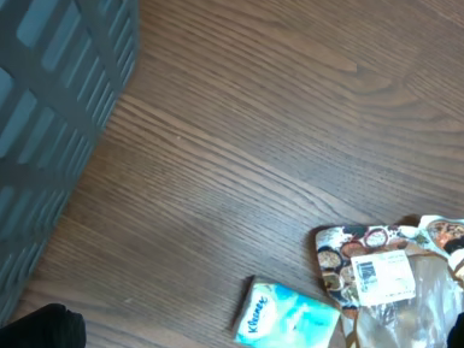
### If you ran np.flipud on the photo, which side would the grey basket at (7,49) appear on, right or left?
left

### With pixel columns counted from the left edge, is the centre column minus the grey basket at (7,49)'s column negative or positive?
positive

